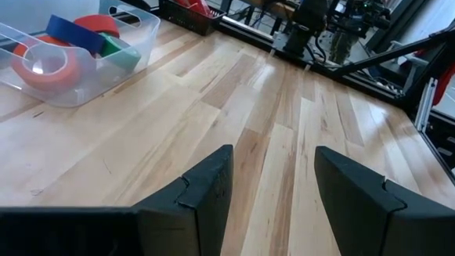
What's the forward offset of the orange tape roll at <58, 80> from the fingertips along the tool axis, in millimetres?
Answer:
Approx. 176 mm
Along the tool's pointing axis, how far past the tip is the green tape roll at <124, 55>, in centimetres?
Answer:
Approx. 26 cm
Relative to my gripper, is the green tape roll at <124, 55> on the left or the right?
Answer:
Left
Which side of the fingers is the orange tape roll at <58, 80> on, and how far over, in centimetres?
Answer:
Left 22 cm
